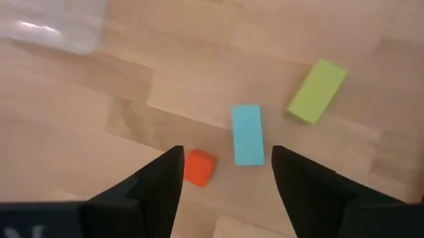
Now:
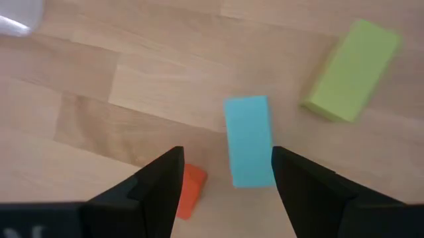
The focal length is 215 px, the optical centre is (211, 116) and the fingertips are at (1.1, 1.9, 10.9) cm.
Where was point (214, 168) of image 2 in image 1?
[222, 154]
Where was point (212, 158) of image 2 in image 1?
[221, 148]
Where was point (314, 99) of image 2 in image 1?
[291, 109]
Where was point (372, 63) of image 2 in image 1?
[328, 87]
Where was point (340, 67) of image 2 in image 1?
[308, 88]
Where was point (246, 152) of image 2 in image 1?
[245, 143]
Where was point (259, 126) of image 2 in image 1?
[254, 126]
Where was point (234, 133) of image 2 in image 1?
[238, 131]
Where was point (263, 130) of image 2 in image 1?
[257, 130]
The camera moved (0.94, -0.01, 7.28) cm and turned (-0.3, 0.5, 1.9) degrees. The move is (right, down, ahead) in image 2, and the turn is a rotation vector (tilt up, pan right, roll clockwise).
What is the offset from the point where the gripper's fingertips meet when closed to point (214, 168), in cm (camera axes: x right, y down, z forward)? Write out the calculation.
Match in image 1: (222, 154)
Lens distortion: small
Without the rotation = (222, 154) rotated by (0.3, -0.5, -1.9) degrees = (221, 152)
Disparity in y = 152 - 168 = -16 px
Pixels from centre = 152 - 116 = 36 px
Depth = (focal length * move down - pixels from centre * move ahead) / disparity = (215 * (-0.01) - 36 * 7.28) / (-16) = (-2.15 - 262.08) / (-16) = -264.23 / (-16) = 16.5 cm
Right of the camera = (x - centre x) * depth / focal length = (214 - 211) * 16.5 / 215 = 0.2 cm
Down from the camera = (y - centre y) * depth / focal length = (168 - 116) * 16.5 / 215 = 4.0 cm
From the fingertips = (right, down, depth) - fingertips = (0.2, 4.0, 16.5) - (1.1, 1.9, 10.9) = (-0.9, 2.1, 5.6) cm
Between the fingers? no
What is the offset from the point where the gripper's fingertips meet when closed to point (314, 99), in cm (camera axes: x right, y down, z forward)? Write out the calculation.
Match in image 1: (291, 109)
Lens distortion: small
Without the rotation = (291, 109) rotated by (0.3, -0.5, -1.9) degrees = (289, 105)
Disparity in x = 289 - 314 = -25 px
Pixels from centre = 289 - 211 = 78 px
Depth = (focal length * move right - pixels from centre * move ahead) / disparity = (215 * 0.94 - 78 * 7.28) / (-25) = (202.1 - 567.84) / (-25) = -365.74 / (-25) = 14.6 cm
Right of the camera = (x - centre x) * depth / focal length = (314 - 211) * 14.6 / 215 = 7.0 cm
Down from the camera = (y - centre y) * depth / focal length = (99 - 116) * 14.6 / 215 = -1.2 cm
From the fingertips = (right, down, depth) - fingertips = (7.0, -1.2, 14.6) - (1.1, 1.9, 10.9) = (5.9, -3.1, 3.7) cm
Between the fingers? no
